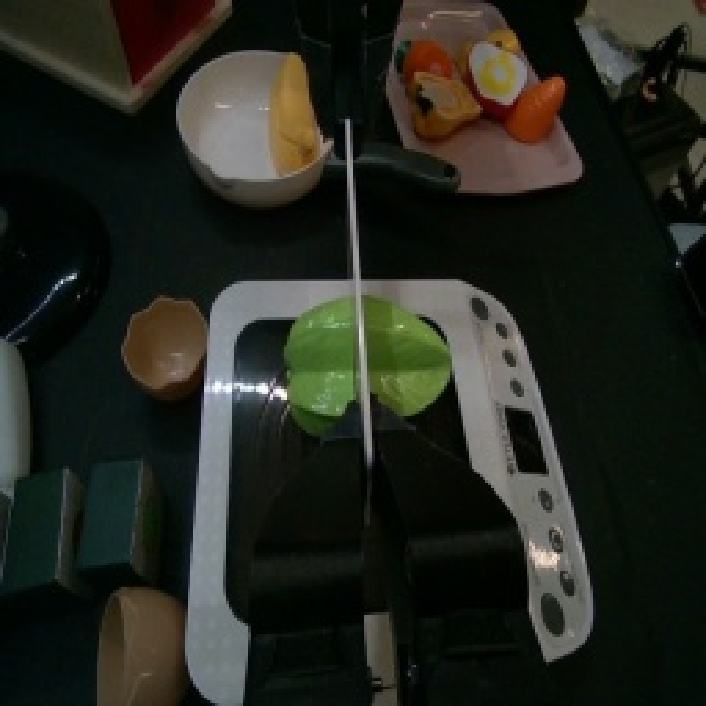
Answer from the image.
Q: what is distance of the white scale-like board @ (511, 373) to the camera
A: 22.1 cm
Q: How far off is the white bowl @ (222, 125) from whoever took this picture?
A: 30.3 cm
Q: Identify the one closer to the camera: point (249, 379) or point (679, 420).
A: Point (249, 379)
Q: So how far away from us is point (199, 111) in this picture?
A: 29.4 cm
